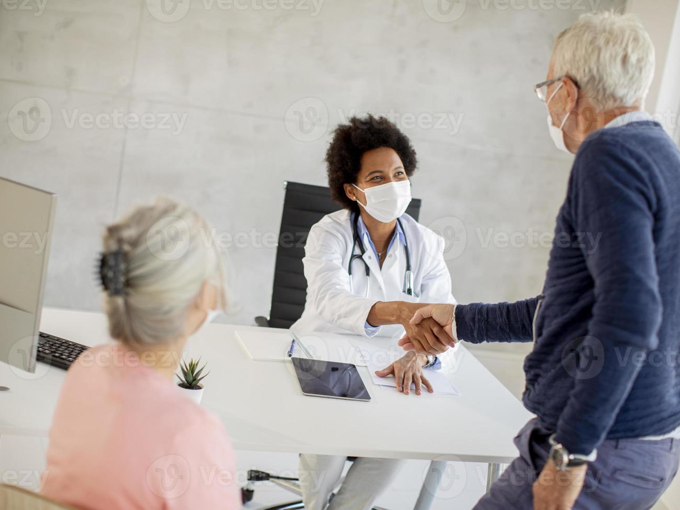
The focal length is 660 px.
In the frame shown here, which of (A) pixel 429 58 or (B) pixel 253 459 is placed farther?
(A) pixel 429 58

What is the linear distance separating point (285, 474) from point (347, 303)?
0.99m

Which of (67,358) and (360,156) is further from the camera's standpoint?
(360,156)

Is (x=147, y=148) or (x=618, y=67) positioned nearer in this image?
(x=618, y=67)

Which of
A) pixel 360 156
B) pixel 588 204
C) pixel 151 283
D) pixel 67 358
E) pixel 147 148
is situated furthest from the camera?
pixel 147 148

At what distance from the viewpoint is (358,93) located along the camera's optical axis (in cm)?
371

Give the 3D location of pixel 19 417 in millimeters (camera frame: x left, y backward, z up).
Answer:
(698, -1439, -353)

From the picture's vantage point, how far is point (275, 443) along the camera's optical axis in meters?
1.49

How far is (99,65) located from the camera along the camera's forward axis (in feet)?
11.6

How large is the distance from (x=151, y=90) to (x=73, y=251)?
1.00 metres

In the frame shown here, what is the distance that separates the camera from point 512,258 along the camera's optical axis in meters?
4.02

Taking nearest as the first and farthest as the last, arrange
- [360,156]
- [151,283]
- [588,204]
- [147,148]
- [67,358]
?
[151,283]
[588,204]
[67,358]
[360,156]
[147,148]

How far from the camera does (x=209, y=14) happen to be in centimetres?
354

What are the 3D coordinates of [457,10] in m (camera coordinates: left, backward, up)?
(-0.66, -3.69, 1.37)

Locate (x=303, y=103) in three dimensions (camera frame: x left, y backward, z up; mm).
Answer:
(204, -3686, 845)

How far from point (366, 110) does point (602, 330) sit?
9.17 feet

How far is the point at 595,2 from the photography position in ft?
12.4

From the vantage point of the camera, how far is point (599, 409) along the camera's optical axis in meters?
1.14

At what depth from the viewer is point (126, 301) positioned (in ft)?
3.34

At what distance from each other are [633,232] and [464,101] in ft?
9.25

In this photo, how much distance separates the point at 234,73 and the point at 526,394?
2729mm

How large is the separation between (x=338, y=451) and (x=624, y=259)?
772 millimetres

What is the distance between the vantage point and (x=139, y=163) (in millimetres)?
3656
